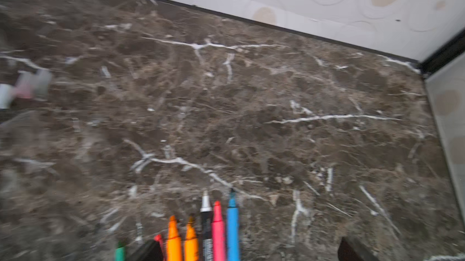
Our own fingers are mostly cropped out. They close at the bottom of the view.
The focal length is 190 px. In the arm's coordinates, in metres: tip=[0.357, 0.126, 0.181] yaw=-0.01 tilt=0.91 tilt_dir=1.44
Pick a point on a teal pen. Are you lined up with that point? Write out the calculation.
Teal pen: at (233, 242)
Where the gripper would land, going straight down: (231, 241)
Error right in the picture ≈ 0.002 m
Error up in the picture ≈ -0.002 m
Picture right, in the arm's axes = (cos(yaw), sin(yaw)) = (cos(-0.01), sin(-0.01)) = (1.000, -0.010)
Picture up, in the arm's axes = (-sin(yaw), cos(yaw)) = (0.010, 1.000)
Move = error right × picture right + error up × picture up = 0.002 × (1.000, -0.010) + (-0.002) × (0.010, 1.000) = (0.002, -0.002) m
Target = tip + move = (0.357, 0.126) + (0.002, -0.002) = (0.359, 0.124) m
Length of the move = √(0.002² + (-0.002)²) = 0.003 m
Lined up (within 0.02 m)? 0.003 < 0.02, so yes
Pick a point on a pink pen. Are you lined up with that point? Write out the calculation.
Pink pen: at (218, 226)
Where the gripper would land, going straight down: (231, 241)
Error right in the picture ≈ -0.017 m
Error up in the picture ≈ 0.016 m
Picture right, in the arm's axes = (cos(yaw), sin(yaw)) = (cos(-0.01), sin(-0.01)) = (1.000, -0.010)
Picture up, in the arm's axes = (-sin(yaw), cos(yaw)) = (0.010, 1.000)
Move = error right × picture right + error up × picture up = -0.017 × (1.000, -0.010) + 0.016 × (0.010, 1.000) = (-0.017, 0.016) m
Target = tip + move = (0.357, 0.126) + (-0.017, 0.016) = (0.340, 0.142) m
Length of the move = √((-0.017)² + 0.016²) = 0.023 m
Lined up (within 0.02 m)? 0.023 ≥ 0.02, so no
